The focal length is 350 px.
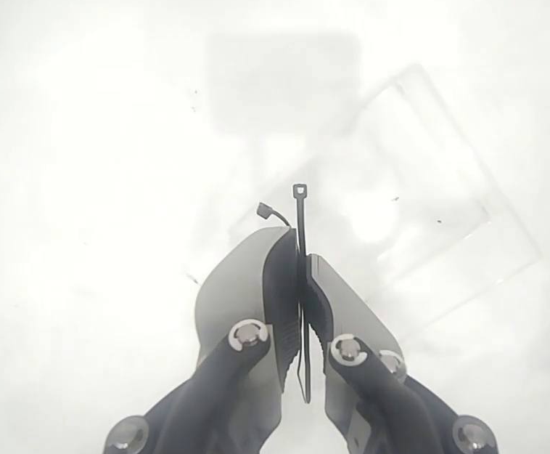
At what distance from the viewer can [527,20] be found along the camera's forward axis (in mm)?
136

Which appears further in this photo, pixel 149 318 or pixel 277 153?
pixel 149 318

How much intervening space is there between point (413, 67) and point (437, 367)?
0.172 meters

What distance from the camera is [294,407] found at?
0.762 ft

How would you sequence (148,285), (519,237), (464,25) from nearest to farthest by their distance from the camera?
(464,25)
(519,237)
(148,285)

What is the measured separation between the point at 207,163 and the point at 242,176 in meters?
0.018

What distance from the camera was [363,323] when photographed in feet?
0.323

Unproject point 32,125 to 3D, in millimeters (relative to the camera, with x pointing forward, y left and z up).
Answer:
(186, 122, 51)

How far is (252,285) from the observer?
4.27 inches

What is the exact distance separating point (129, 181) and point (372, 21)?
13.7cm

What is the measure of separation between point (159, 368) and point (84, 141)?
0.490 ft

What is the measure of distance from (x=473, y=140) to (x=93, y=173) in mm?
189

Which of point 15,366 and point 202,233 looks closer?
point 202,233

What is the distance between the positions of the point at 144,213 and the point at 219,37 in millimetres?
94

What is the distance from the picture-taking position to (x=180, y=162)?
7.12 inches

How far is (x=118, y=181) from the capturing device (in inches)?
7.47

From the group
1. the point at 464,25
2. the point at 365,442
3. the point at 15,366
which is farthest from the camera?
the point at 15,366

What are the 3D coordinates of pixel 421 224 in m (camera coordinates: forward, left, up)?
(0.173, -0.075, 0.001)

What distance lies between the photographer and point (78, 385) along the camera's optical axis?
25.3cm

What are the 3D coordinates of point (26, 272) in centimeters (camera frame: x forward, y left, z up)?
(22.1, 15.4, -2.8)

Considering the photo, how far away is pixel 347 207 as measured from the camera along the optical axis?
0.576 feet

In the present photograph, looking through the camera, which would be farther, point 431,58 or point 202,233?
point 202,233

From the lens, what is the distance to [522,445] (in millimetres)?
221
